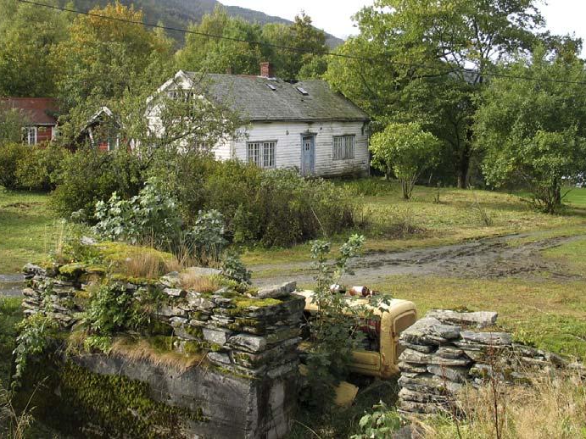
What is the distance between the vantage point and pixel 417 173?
102ft

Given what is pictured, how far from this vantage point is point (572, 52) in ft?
109

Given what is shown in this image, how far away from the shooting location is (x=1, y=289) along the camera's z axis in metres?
13.9

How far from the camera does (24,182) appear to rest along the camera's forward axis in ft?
93.2

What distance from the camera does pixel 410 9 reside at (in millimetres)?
35862

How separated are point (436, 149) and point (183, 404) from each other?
24.8 meters

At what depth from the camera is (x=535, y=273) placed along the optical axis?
54.4 feet

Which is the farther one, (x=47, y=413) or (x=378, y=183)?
(x=378, y=183)

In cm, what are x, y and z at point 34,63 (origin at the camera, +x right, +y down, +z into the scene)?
(-2173, -1315, 5340)

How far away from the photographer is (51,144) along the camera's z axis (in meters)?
22.6

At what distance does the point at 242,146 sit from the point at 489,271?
16398 millimetres

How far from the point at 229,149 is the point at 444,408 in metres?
24.0

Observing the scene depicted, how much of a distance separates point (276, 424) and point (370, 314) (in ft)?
6.49

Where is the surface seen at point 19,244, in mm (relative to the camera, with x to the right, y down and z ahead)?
(-7857, 720, 18288)

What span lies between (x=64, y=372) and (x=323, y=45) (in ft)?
184

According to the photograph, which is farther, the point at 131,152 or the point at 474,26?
the point at 474,26

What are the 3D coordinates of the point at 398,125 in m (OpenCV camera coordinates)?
(5.26, -4.69, 31.67)

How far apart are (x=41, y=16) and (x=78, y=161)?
43.0 m

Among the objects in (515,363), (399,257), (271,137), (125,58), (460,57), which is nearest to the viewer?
(515,363)

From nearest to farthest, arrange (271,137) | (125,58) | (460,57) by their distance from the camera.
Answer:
(125,58) → (271,137) → (460,57)

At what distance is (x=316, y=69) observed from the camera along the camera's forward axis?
54.1m

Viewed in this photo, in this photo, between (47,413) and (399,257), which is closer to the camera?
(47,413)

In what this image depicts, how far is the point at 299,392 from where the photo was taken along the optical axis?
8421 mm
